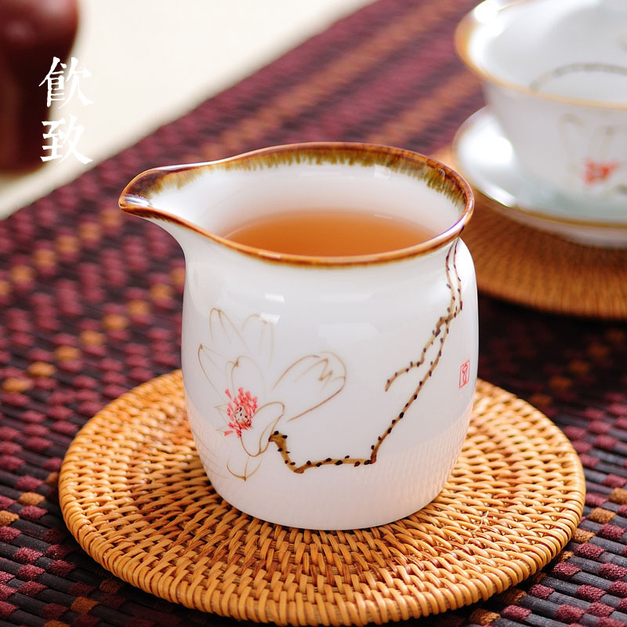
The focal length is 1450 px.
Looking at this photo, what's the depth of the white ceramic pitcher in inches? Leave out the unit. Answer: 14.5
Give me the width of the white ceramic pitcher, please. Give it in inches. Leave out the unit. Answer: 4.0
